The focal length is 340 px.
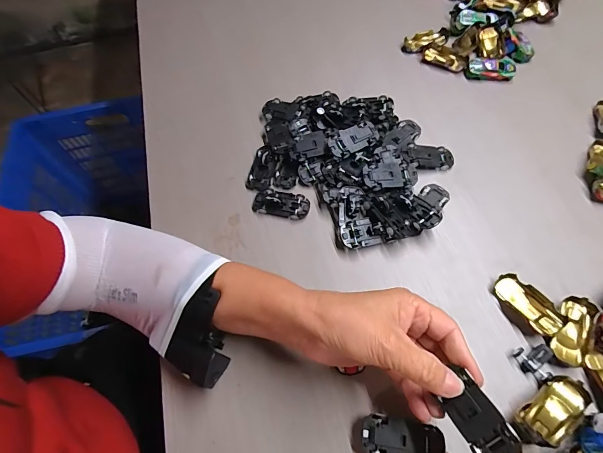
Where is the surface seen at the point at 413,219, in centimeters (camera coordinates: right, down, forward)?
(12.0, -0.8, 37.2)

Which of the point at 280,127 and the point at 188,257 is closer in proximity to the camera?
the point at 188,257

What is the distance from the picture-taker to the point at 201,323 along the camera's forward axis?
29.3 centimetres

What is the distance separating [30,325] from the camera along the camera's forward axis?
653 millimetres

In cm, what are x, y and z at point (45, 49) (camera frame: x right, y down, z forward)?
(-129.0, -89.2, 173.9)

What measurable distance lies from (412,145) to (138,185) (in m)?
1.140

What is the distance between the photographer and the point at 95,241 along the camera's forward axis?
0.322 meters

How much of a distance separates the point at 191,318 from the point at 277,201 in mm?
164

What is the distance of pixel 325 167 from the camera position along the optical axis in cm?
40.4

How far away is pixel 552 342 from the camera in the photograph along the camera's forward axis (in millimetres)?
315

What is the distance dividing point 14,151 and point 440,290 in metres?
1.247

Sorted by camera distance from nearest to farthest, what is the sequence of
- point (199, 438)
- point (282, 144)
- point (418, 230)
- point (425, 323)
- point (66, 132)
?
point (425, 323) < point (199, 438) < point (418, 230) < point (282, 144) < point (66, 132)

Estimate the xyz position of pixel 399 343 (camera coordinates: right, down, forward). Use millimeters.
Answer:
(69, 81, 241)

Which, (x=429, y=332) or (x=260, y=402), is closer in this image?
(x=429, y=332)

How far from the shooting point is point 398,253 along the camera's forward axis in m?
0.373

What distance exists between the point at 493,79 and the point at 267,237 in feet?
1.266

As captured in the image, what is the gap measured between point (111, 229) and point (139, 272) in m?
0.065

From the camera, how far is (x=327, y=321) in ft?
0.825

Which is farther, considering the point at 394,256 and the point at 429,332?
the point at 394,256

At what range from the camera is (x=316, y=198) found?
16.15 inches

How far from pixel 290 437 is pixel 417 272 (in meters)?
0.197

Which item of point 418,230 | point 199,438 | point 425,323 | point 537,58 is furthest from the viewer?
point 537,58

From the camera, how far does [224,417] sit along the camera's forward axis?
0.304 meters
